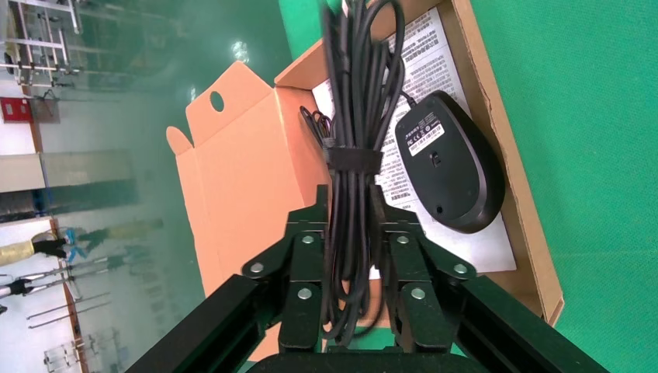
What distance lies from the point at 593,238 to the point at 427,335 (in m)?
0.186

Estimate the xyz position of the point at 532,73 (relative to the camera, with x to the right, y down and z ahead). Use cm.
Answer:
(13.0, -7.5, 21.4)

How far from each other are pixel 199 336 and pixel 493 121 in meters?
0.198

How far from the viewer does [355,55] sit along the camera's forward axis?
132 millimetres

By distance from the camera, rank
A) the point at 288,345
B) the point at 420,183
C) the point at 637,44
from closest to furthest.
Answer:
the point at 288,345
the point at 637,44
the point at 420,183

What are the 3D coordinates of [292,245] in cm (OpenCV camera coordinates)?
(-1.3, 2.0, 12.4)

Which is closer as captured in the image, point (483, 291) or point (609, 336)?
point (483, 291)

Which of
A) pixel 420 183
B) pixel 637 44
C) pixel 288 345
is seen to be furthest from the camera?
pixel 420 183

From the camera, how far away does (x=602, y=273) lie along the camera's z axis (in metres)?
0.205

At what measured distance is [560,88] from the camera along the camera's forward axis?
206mm

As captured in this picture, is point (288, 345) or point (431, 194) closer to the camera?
point (288, 345)

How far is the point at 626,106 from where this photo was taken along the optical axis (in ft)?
0.615

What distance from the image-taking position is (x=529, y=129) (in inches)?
8.67

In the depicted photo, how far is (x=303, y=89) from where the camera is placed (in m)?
0.336

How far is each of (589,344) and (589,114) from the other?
0.145 metres

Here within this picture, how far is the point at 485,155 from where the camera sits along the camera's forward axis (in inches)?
8.72

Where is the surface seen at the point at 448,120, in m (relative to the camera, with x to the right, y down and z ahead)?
(0.082, -0.048, 0.231)

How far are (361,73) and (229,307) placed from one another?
3.85 inches

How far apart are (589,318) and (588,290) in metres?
0.018

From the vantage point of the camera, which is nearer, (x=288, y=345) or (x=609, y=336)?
(x=288, y=345)

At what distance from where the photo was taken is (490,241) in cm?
24.6

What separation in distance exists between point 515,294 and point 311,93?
9.81 inches

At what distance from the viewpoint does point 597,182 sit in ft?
0.656
